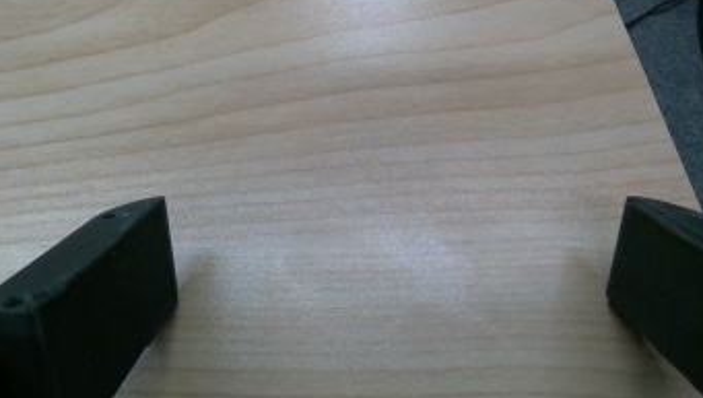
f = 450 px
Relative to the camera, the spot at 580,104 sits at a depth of 117 millimetres.
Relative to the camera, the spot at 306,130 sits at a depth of 114 millimetres.
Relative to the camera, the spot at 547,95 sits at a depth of 119 millimetres.
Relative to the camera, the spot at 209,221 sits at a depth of 104 millimetres.
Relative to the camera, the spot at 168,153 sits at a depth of 112 millimetres.
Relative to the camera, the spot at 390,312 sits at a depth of 95 millimetres.
